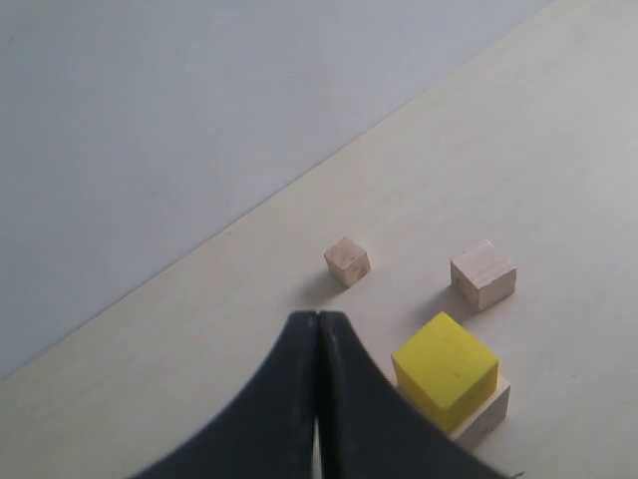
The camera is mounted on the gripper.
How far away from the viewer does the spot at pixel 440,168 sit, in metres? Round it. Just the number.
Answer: 0.72
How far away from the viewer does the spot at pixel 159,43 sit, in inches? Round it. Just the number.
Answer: 21
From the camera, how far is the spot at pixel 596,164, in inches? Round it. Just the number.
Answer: 26
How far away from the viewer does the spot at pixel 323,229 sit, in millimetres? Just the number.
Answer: 696
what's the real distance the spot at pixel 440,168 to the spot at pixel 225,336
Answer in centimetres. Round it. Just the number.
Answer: 38
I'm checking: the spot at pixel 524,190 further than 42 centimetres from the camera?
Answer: yes
